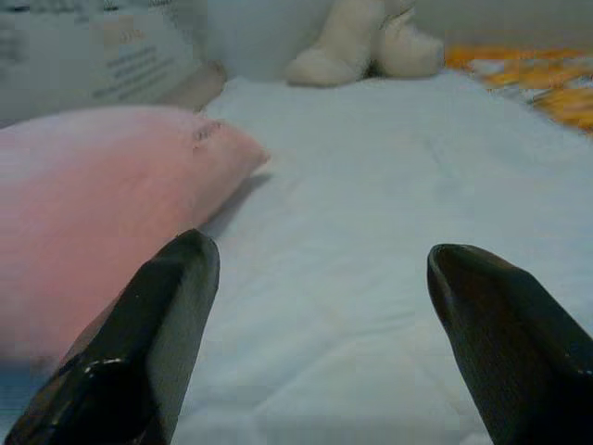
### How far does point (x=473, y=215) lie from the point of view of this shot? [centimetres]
Around 44.1 centimetres.

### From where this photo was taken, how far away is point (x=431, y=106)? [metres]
Point (x=431, y=106) sits about 0.844 metres away.

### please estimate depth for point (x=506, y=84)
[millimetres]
It's roughly 933 millimetres from the lens.

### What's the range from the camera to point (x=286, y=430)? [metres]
Maybe 0.266 metres.

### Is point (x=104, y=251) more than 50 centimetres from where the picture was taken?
no

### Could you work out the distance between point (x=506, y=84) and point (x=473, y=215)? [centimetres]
Roughly 67.0 centimetres.

